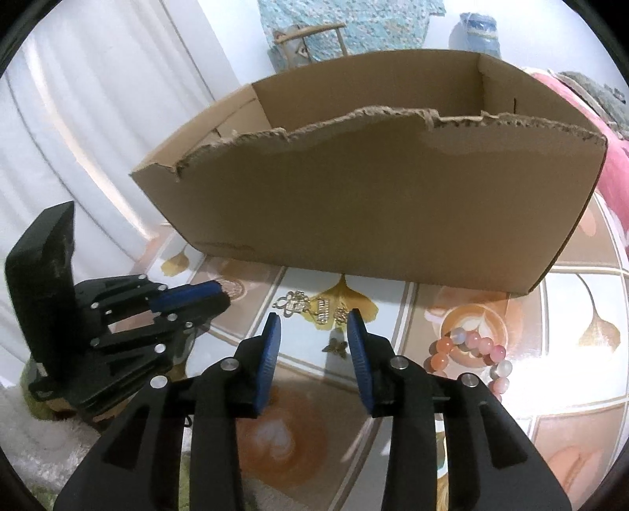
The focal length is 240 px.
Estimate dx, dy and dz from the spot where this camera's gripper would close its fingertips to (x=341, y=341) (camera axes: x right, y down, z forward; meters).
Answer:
(0.017, 0.012, 0.010)

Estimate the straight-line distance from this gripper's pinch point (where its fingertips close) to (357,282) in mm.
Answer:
48

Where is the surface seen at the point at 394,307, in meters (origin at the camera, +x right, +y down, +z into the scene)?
(0.051, 0.029, 0.141)

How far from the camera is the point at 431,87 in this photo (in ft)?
0.640

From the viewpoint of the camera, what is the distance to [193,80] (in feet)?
3.573

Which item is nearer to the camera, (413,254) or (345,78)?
(413,254)

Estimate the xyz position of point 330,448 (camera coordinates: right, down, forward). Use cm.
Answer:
(1.1, 10.0, 10.1)

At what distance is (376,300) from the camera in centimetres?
14.8

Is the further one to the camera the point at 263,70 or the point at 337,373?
the point at 263,70

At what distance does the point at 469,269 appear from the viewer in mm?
114

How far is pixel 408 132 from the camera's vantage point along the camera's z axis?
0.223ft

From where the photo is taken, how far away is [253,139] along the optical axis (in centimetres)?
9.2

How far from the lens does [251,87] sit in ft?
0.856

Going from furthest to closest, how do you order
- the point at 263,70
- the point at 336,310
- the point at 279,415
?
the point at 263,70 → the point at 336,310 → the point at 279,415

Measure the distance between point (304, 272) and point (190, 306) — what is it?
87 mm

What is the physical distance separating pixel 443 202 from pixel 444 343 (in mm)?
78

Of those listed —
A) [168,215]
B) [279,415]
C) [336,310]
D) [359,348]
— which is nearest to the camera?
[359,348]

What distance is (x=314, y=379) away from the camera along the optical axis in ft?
0.424

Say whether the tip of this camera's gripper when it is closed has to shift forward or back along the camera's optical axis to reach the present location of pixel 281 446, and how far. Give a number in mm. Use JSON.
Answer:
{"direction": "back", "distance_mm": 22}

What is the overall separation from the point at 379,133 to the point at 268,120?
0.966 feet

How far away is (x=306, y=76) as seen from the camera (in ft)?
0.772

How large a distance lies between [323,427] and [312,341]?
54 millimetres

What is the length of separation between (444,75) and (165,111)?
1.404 metres

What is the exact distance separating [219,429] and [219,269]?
6.94 inches

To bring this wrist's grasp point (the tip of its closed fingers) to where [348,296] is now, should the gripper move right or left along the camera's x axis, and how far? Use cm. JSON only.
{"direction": "right", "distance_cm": 2.3}

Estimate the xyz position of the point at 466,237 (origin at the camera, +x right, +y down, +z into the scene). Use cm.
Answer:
(7.3, -1.1, 9.7)

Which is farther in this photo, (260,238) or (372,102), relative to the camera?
(372,102)
